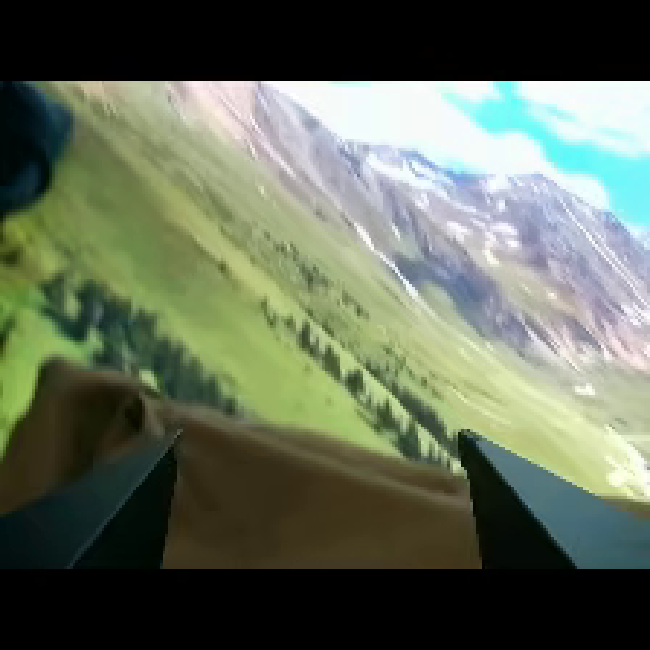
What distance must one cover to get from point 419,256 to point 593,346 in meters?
0.134

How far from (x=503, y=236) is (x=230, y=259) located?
203 mm

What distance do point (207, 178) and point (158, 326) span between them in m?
0.118

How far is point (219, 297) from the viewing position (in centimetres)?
41.4

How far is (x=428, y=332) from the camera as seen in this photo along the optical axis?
1.463ft

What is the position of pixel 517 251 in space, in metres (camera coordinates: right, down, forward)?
(0.153, -0.061, 0.499)

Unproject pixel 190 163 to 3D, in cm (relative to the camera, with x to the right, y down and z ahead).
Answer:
(-7.5, -11.3, 45.8)

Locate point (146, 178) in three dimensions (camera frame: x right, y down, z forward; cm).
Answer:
(-10.0, -10.0, 44.2)

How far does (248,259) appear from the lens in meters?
0.434

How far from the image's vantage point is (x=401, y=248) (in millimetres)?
473

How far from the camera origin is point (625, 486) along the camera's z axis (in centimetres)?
42.5

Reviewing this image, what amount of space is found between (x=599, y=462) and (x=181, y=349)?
26.3 cm

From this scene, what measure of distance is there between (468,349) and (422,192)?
12.7 centimetres

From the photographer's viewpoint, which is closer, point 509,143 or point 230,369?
point 230,369

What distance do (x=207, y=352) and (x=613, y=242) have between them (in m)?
0.324

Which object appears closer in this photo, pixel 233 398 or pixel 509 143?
pixel 233 398

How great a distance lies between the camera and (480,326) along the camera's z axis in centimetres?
45.8

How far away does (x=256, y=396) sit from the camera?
390mm

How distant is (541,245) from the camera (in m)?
0.506

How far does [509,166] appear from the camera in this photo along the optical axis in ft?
1.771
